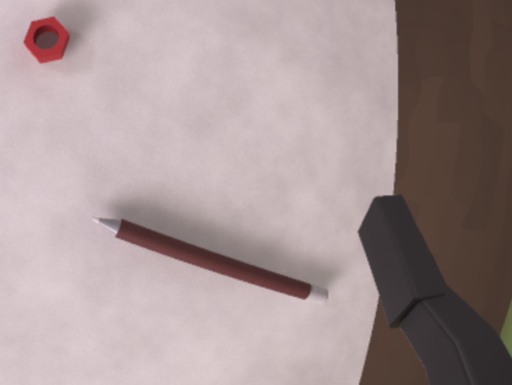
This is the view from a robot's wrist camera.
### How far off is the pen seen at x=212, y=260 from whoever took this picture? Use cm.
Roughly 19.8cm from the viewpoint.

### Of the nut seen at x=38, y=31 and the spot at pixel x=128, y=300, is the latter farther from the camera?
Yes

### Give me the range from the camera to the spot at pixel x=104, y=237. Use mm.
Estimated at 187mm.

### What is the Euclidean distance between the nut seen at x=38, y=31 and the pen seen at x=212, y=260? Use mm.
About 139mm.

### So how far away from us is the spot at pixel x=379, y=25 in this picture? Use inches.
Close to 9.6in.

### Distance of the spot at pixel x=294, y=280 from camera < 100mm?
No

